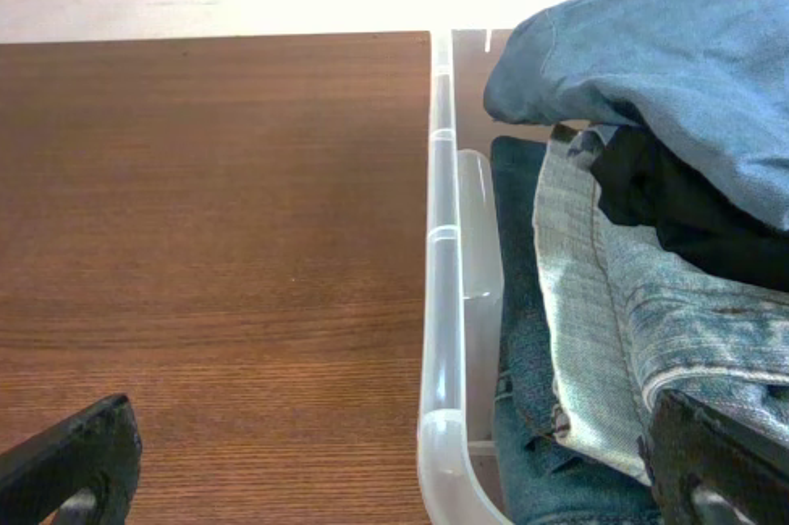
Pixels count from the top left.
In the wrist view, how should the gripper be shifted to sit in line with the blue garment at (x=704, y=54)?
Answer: Right by 11.3 cm, up by 4.8 cm
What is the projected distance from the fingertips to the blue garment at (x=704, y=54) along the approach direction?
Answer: 13.3 cm
